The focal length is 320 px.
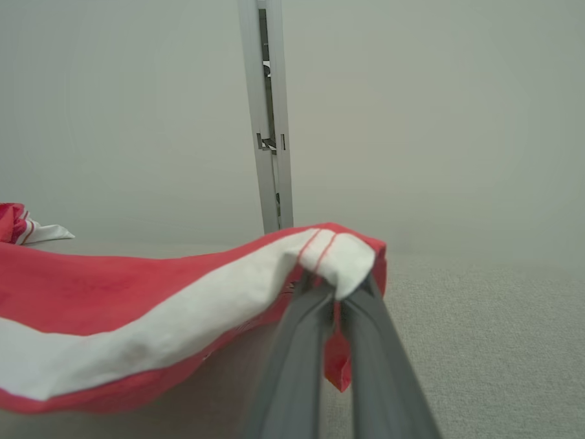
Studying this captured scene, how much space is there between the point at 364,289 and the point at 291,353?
0.026m

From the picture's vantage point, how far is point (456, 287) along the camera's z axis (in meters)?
0.373

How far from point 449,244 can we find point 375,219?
0.612 feet

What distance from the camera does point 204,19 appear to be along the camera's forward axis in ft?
2.160

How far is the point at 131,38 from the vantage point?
0.703 metres

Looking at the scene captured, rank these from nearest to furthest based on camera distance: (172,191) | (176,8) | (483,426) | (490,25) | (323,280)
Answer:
(323,280)
(483,426)
(490,25)
(176,8)
(172,191)

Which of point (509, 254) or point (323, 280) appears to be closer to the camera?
point (323, 280)

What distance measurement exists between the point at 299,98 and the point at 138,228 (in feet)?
1.803

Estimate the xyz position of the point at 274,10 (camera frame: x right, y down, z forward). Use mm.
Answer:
(-34, -412, 628)

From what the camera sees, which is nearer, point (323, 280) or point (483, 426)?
point (323, 280)

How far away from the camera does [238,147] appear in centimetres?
74.6

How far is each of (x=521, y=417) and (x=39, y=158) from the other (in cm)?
108.4

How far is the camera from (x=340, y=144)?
0.698 metres

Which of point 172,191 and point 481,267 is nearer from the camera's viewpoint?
point 481,267

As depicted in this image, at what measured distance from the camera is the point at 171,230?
2.853 ft

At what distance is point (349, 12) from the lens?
60.1cm

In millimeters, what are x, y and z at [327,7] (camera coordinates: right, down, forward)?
(67, -409, 607)

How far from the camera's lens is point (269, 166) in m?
0.753

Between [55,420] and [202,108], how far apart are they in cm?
62.2

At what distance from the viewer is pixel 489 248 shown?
709 mm

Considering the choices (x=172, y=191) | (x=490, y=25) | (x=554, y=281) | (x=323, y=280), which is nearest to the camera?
(x=323, y=280)

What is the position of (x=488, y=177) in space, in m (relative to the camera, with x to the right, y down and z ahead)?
(0.426, -0.091, 0.653)

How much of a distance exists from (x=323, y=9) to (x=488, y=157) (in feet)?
1.473
